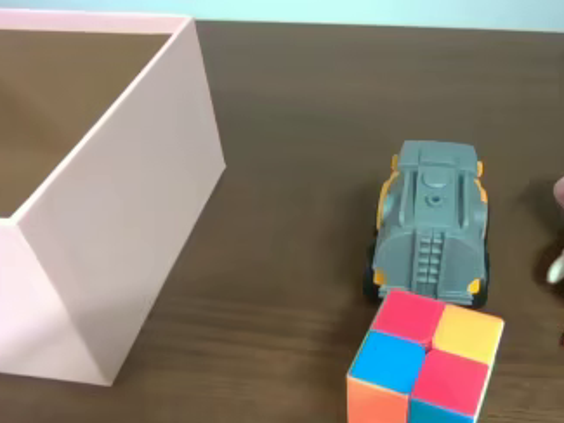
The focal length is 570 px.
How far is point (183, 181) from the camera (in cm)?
32.6
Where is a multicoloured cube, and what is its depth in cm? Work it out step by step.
Pixel: (419, 377)
Edges: (354, 360), (483, 399)
Span in pixels = √((483 - 354)² + (399 - 360)²) = 135 px
True span ≈ 5.0 cm
Distance from the camera = focal length × true span / span in pixels = 570 × 5.0 / 135 = 21.1 cm
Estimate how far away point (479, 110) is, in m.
0.449
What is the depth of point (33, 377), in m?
0.270
